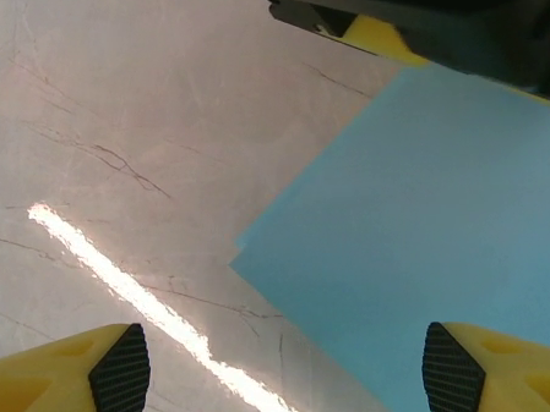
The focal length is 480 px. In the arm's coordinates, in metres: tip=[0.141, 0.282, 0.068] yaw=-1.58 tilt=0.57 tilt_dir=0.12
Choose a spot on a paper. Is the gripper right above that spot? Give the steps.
Paper: at (467, 225)
Where the gripper would land: (300, 297)
Offset right in the image ≈ 0.053 m
Offset up in the image ≈ 0.022 m
Image right, in the arm's axes = (cos(yaw), sin(yaw)) = (cos(-1.58), sin(-1.58)) = (-0.009, -1.000)
Image up, in the arm's axes = (-sin(yaw), cos(yaw)) = (1.000, -0.009)
Move = offset right · image right + offset up · image up = 0.053 · (-0.009, -1.000) + 0.022 · (1.000, -0.009) = (0.022, -0.053) m
Target = tip + move = (0.141, 0.282) + (0.022, -0.053) = (0.163, 0.229) m
Distance to move = √(0.022² + (-0.053)²) = 0.057 m
Lined up (within 0.02 m)? 0.057 ≥ 0.02, so no
